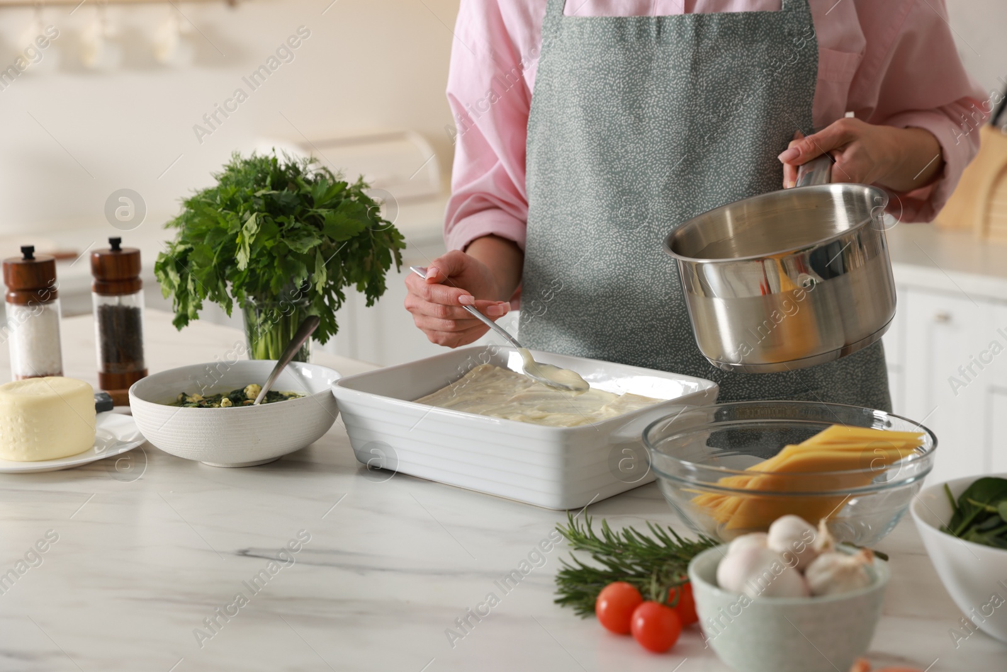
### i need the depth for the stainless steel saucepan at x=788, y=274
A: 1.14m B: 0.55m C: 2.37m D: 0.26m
A

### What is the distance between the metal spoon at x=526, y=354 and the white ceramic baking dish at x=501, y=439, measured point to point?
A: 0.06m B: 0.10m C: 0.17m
C

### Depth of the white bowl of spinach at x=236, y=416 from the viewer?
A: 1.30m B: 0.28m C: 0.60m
A

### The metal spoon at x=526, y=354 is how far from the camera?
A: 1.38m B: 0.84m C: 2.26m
A

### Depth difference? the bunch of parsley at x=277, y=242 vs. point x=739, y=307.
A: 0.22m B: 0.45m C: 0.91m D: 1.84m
A

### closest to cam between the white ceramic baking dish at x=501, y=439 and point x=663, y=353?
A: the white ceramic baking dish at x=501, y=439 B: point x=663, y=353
A

